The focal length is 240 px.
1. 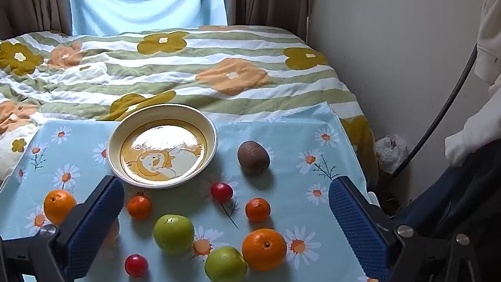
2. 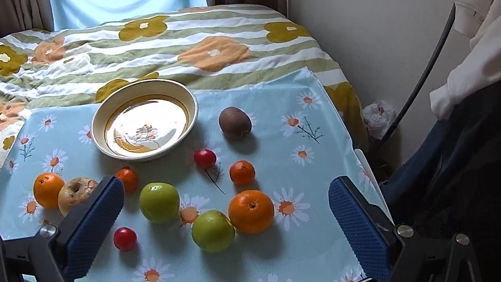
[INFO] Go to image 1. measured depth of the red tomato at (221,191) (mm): 346
